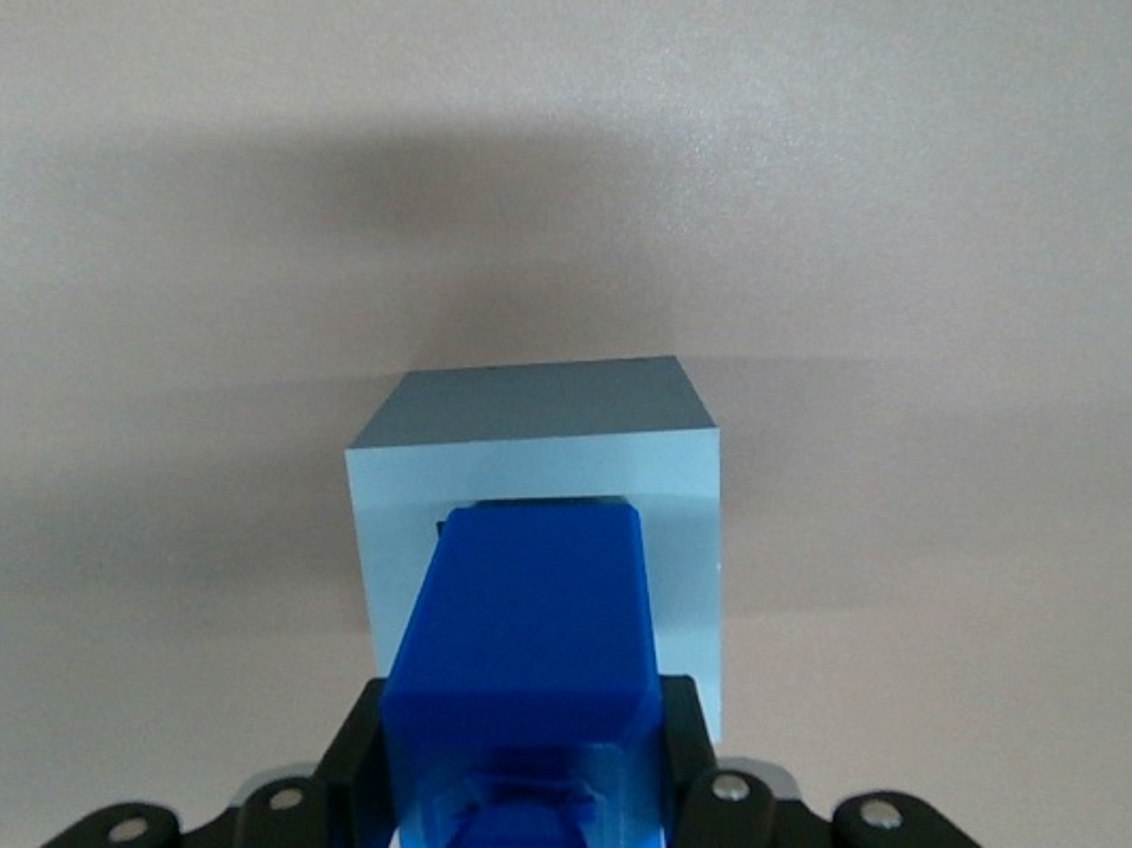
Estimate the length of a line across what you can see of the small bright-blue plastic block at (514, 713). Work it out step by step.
Actual size ≈ 4.4 cm
Edges: (383, 713), (661, 713)
Size in pixels = 661 - 383 = 278 px
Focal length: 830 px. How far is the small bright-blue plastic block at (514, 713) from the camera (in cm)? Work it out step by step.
Depth = focal length · actual size / size in pixels = 830 · 4.4 / 278 = 13.1 cm
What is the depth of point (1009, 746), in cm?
31.6
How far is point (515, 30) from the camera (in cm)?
24.8
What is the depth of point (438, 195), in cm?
25.9
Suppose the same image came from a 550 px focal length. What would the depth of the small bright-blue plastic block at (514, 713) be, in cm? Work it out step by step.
Depth = focal length · actual size / size in pixels = 550 · 4.4 / 278 = 8.7 cm
